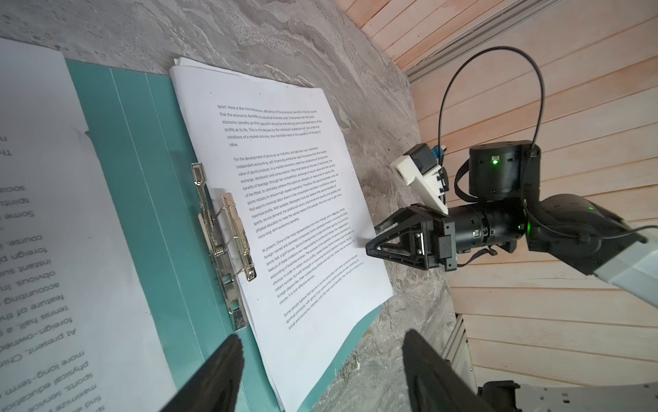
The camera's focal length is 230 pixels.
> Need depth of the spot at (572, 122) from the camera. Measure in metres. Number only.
0.550
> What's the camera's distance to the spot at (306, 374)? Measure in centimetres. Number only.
23.7
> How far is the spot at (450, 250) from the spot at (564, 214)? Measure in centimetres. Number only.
13.4
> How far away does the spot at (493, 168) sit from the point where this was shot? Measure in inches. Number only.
10.9
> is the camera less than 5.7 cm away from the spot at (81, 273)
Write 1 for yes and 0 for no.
0
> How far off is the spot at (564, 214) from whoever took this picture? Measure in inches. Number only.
10.6
